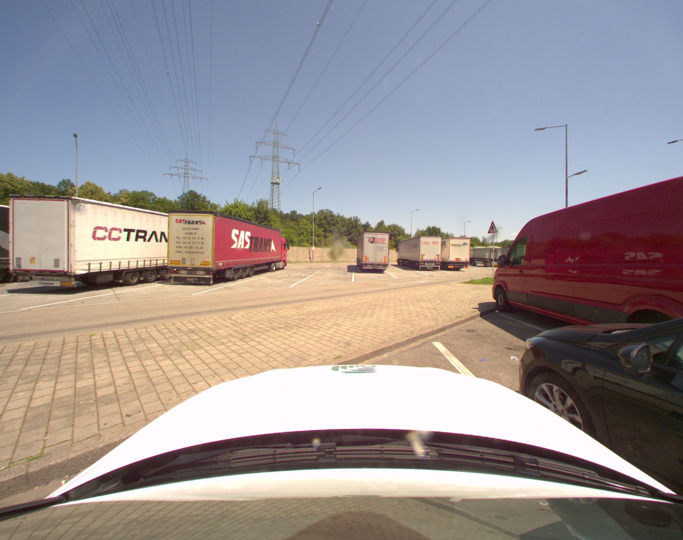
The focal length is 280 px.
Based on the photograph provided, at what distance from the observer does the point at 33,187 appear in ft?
268

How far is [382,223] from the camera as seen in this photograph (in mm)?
69366

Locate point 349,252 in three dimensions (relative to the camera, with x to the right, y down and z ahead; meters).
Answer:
(1.67, -3.48, 55.35)

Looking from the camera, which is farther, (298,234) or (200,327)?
(298,234)

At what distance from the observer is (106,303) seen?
34.1 ft

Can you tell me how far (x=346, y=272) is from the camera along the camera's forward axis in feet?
88.9

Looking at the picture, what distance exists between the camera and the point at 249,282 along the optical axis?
17703 mm

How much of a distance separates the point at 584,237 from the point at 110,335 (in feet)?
28.5

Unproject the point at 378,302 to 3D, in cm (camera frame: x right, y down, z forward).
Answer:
(118, 101, 887)

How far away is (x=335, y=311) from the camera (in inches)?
294

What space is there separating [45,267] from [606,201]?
59.4ft

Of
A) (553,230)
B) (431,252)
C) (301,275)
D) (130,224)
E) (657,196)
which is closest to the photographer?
(657,196)

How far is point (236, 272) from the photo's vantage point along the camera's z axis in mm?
18447

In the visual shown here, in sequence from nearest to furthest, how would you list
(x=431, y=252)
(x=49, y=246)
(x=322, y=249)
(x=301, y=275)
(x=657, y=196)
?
(x=657, y=196), (x=49, y=246), (x=301, y=275), (x=431, y=252), (x=322, y=249)

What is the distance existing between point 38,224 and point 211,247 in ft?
21.0

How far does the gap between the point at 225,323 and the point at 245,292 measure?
757cm

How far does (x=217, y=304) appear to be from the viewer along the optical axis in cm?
974

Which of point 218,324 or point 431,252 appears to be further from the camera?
point 431,252

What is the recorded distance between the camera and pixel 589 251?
4639 millimetres

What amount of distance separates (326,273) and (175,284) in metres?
12.3

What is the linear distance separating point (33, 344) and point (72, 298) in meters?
8.81

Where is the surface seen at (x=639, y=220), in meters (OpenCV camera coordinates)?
(4.20, -0.70, 3.78)

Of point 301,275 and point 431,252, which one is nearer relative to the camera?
point 301,275
